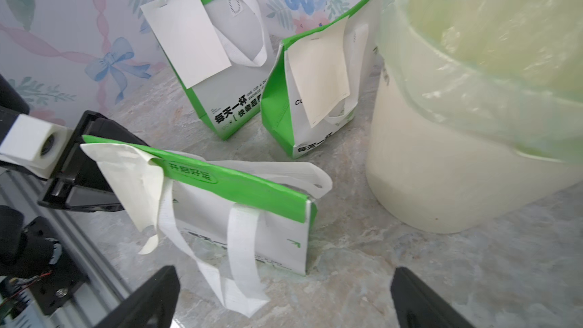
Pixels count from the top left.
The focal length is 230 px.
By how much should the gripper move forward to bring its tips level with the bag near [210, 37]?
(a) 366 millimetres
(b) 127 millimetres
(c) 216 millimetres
a
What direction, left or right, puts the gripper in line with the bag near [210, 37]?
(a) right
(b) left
b
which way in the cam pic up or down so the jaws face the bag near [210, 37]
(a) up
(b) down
a
